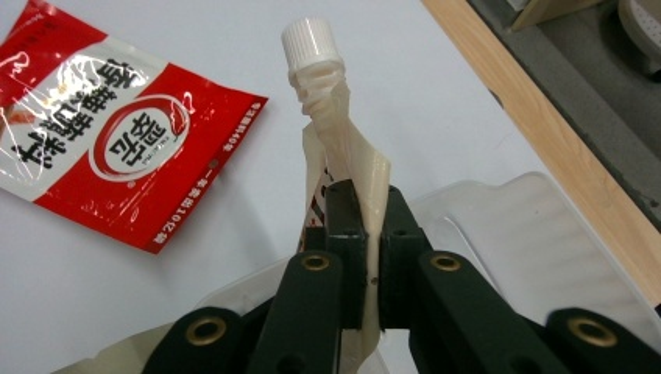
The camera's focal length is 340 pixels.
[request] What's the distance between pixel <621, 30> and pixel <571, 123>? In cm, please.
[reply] 67.1
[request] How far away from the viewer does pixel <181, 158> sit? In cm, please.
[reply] 26.0
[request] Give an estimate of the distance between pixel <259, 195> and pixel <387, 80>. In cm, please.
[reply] 17.5
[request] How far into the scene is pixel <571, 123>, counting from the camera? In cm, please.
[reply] 121.4
